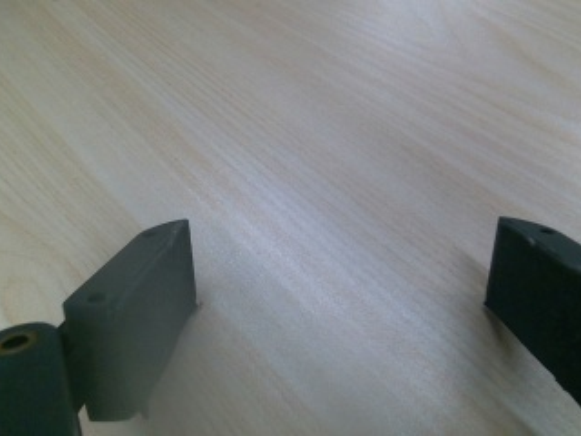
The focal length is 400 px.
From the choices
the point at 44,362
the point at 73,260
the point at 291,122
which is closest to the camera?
the point at 44,362

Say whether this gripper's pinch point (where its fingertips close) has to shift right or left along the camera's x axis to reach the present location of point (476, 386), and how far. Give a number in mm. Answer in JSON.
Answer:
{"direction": "right", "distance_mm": 30}

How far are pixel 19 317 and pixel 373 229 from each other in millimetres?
96

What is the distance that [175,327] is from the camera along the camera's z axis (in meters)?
0.084

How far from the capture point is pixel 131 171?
125mm

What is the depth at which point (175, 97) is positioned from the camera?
0.460ft

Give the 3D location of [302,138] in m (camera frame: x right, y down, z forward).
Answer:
(0.004, -0.026, 0.128)

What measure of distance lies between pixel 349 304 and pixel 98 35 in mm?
143

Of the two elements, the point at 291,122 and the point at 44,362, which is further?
the point at 291,122

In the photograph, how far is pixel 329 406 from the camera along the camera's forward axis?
90 mm

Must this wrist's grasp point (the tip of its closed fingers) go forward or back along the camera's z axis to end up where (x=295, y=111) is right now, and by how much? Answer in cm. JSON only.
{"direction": "forward", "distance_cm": 2.3}

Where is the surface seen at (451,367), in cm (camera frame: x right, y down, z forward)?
(3.8, 3.6, 9.2)

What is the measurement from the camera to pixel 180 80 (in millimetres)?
144

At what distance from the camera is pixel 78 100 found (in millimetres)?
141

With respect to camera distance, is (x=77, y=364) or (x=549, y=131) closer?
(x=77, y=364)

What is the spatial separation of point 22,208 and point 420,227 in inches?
4.60

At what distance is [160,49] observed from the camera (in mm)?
153

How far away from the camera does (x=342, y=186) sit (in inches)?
4.68

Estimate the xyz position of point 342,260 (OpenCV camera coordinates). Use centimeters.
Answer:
(1.4, 1.2, 10.7)

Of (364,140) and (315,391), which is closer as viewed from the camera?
(315,391)

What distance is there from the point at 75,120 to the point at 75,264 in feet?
0.179

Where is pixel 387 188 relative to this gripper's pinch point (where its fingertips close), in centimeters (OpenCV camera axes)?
(1.6, -1.5, 0.6)

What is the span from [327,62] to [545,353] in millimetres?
117

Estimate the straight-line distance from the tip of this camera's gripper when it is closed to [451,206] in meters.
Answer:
0.035

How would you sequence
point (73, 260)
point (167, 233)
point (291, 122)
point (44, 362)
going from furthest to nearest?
point (291, 122) > point (73, 260) > point (167, 233) > point (44, 362)

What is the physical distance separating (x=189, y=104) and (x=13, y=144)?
58 millimetres

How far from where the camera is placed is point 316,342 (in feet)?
0.318
